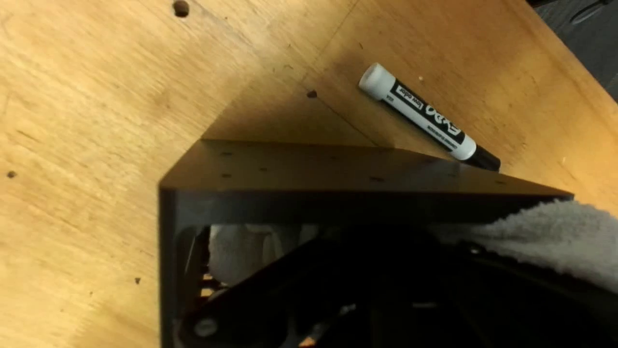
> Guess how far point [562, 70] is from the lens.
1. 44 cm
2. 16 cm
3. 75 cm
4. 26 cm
4
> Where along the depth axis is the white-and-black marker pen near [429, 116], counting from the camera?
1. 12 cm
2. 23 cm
2
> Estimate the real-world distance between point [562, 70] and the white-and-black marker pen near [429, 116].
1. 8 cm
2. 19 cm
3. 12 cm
3
